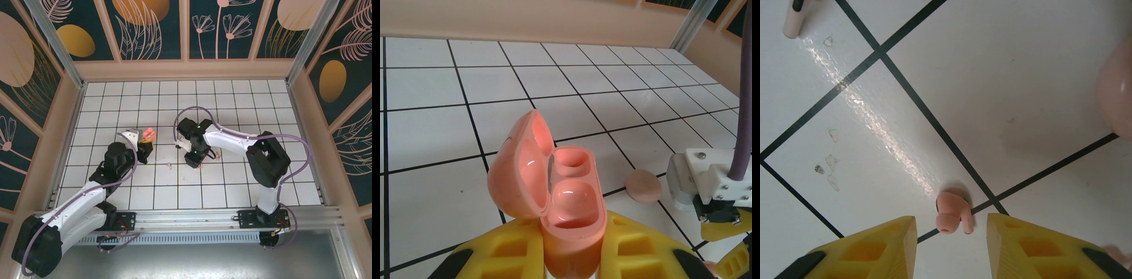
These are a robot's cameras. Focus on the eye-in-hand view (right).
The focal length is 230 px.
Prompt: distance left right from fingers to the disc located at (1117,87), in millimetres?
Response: That's 67 mm to the right.

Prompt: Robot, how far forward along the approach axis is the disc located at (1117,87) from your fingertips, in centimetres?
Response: Looks like 2.4 cm.

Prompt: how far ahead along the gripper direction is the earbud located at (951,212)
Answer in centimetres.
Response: 2.7 cm or so.

